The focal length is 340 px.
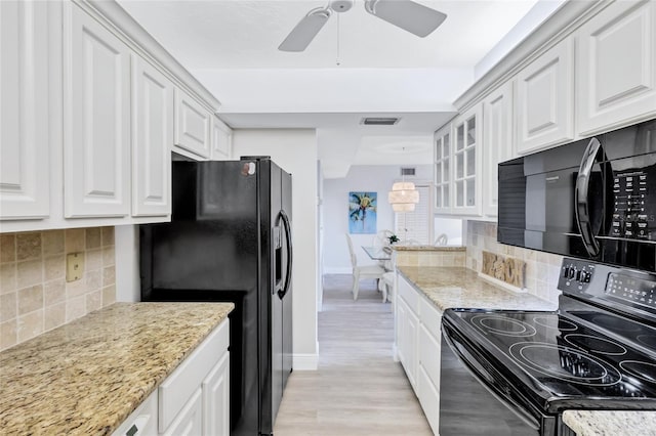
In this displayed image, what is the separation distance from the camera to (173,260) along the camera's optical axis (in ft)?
6.60

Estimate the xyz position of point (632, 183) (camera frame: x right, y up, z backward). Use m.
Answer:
(0.90, 0.10, -1.01)

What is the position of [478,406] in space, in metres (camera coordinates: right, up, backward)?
(0.58, -0.73, -1.32)

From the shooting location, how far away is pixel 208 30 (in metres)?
2.14

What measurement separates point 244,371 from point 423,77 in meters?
2.45

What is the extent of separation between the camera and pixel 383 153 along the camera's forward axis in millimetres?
6414

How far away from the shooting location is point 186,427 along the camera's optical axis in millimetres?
1261

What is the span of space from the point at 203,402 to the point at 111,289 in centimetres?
83

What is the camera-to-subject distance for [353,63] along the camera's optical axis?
2.61 meters

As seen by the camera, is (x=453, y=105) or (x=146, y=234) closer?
(x=146, y=234)

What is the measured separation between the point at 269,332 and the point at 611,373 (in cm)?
166

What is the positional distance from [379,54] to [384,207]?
18.0ft

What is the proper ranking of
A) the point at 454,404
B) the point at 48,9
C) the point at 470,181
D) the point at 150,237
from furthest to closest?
the point at 470,181, the point at 150,237, the point at 454,404, the point at 48,9

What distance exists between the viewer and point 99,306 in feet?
5.64

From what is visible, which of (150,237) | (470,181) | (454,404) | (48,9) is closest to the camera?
(48,9)

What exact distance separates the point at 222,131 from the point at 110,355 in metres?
2.08

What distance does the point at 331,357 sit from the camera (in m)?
3.33

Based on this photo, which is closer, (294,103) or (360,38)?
(360,38)

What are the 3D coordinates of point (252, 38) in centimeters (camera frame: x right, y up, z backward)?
(-49, 118, -224)

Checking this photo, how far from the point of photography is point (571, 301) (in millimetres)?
1523

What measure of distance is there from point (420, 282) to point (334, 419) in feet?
3.66

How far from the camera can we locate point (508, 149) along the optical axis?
1.85 m

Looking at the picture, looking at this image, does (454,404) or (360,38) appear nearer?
(454,404)
